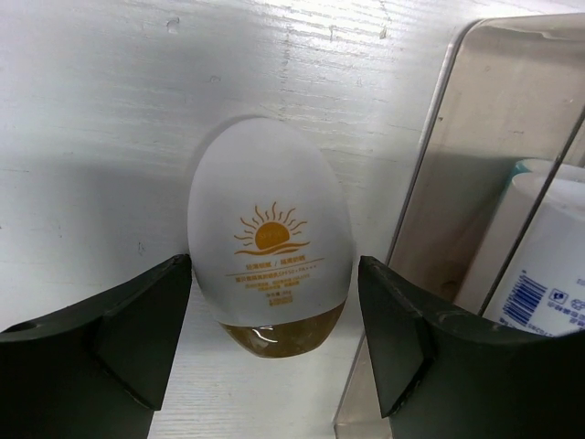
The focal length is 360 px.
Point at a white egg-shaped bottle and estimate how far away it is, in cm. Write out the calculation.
Location: (271, 241)
Opposite edges: (190, 251), (349, 223)
Size in pixels = √((349 − 190)² + (251 − 223)²) = 161 px
Physical size ≈ 6.5 cm
Depth = focal length × physical size ÷ size in pixels = 360 × 6.5 ÷ 161 = 14.5 cm
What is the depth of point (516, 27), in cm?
12.3
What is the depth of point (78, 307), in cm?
8.9
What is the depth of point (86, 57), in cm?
11.1
